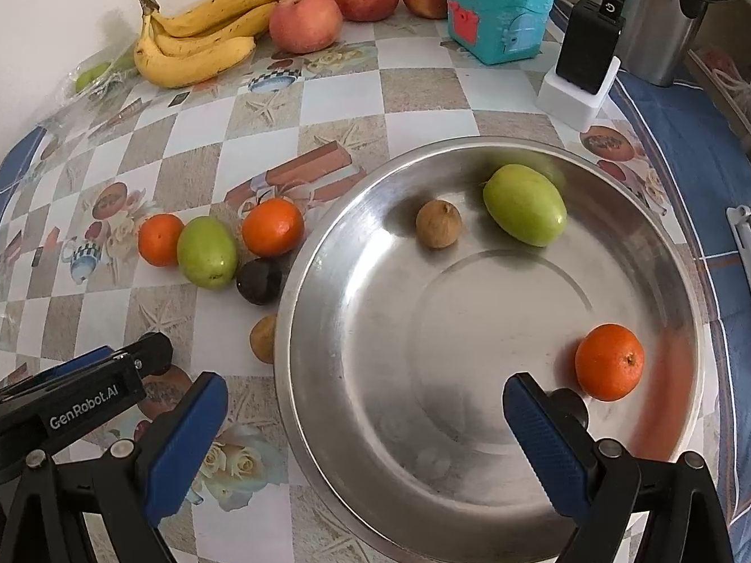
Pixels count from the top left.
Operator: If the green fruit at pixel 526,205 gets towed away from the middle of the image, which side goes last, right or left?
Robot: left
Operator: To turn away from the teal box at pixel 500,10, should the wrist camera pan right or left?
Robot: left
